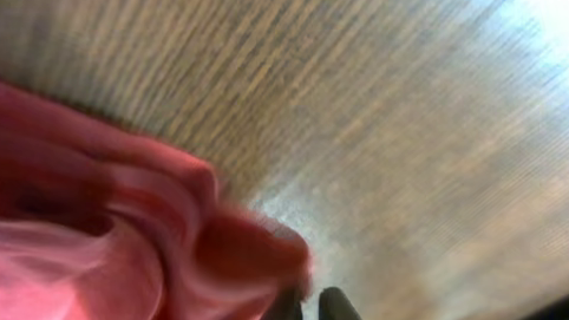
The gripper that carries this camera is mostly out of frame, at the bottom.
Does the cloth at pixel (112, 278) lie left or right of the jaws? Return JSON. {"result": "left"}
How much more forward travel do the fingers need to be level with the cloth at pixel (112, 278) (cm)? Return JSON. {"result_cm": 2.1}
